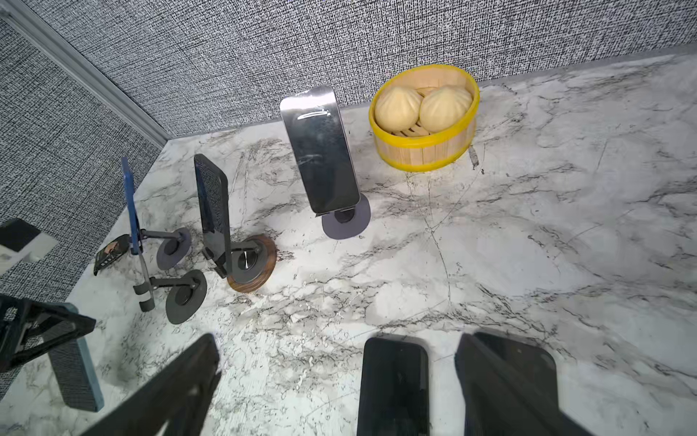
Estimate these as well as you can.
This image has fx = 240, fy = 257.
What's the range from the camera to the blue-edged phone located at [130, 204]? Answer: It's 393 millimeters away.
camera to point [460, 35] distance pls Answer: I'd estimate 421 millimeters.
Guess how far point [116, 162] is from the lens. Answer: Depth: 670 millimeters.
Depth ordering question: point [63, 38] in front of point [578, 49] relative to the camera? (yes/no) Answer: no
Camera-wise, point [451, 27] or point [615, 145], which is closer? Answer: Point [615, 145] is closest.
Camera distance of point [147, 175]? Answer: About 709 millimeters from the camera.
